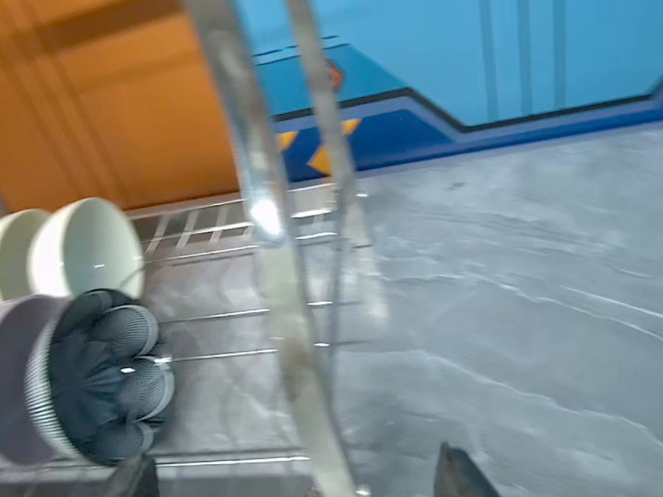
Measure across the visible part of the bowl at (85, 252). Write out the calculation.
Physical span ≈ 11.3 cm
Edges: (30, 246), (141, 248)
Span in the image = √((141 − 30)² + (248 − 246)²) = 111 px
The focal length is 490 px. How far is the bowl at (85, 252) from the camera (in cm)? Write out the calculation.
Distance from the camera = focal length × physical span / span in the image = 490 × 11.3 / 111 = 49.9 cm
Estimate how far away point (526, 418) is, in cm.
33.1
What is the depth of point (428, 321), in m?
0.416
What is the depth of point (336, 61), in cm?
59.2
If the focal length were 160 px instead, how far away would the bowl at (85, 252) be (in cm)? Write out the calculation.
Distance from the camera = focal length × physical span / span in the image = 160 × 11.3 / 111 = 16.3 cm
